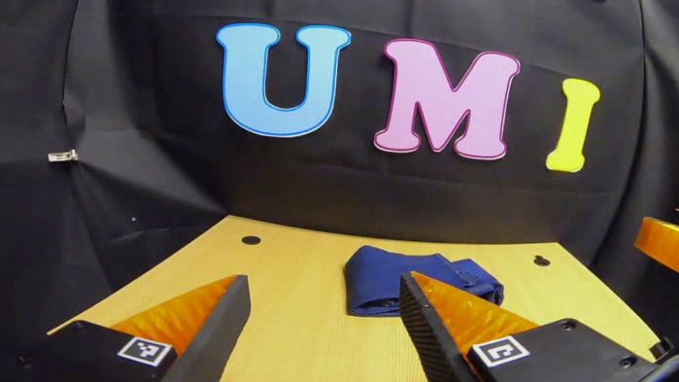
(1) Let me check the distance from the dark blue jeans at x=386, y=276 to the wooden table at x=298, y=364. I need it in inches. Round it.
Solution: 12 in
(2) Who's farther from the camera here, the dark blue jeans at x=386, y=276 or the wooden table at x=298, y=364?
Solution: the dark blue jeans
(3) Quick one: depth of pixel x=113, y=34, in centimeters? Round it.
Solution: 62 cm
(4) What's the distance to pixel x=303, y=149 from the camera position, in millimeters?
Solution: 787 mm
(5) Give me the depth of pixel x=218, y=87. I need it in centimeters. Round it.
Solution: 72 cm
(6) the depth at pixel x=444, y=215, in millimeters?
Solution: 851 mm
